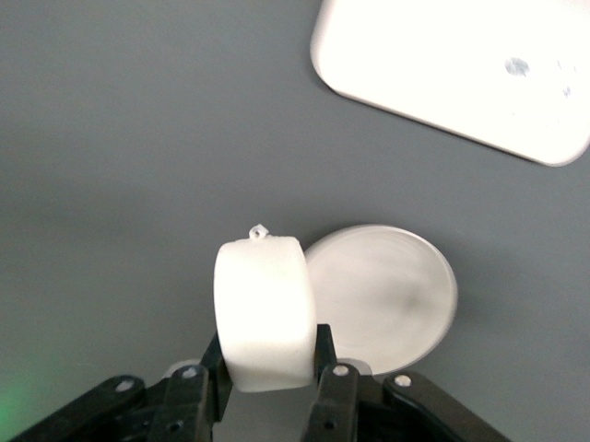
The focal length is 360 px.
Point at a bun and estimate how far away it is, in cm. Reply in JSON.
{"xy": [265, 310], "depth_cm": 13.3}
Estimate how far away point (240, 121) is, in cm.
36.9
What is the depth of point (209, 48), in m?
0.346
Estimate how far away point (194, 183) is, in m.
0.388
